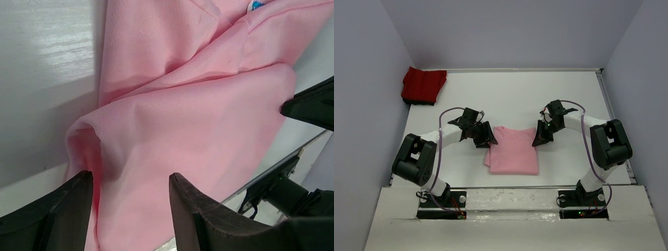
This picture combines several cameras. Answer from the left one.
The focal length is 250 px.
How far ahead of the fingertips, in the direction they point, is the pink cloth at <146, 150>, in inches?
about 0.7 in
